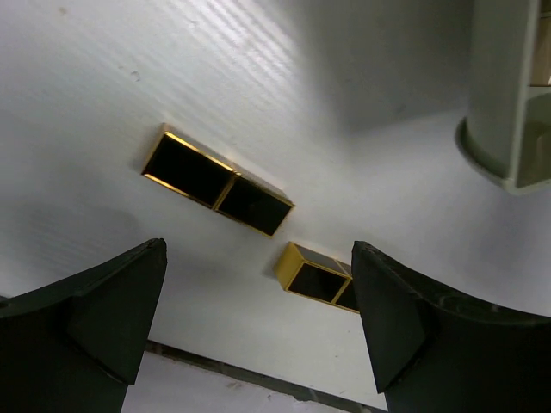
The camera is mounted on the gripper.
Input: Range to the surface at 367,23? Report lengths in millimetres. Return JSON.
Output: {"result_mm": 170}
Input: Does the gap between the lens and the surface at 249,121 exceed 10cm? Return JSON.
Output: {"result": true}
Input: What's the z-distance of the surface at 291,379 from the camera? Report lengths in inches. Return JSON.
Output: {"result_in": 10.4}
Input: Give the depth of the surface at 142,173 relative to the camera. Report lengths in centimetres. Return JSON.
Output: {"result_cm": 14.7}
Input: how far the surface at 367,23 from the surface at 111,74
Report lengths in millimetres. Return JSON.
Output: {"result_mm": 126}
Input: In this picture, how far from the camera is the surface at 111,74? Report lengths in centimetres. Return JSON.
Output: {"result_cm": 14.7}
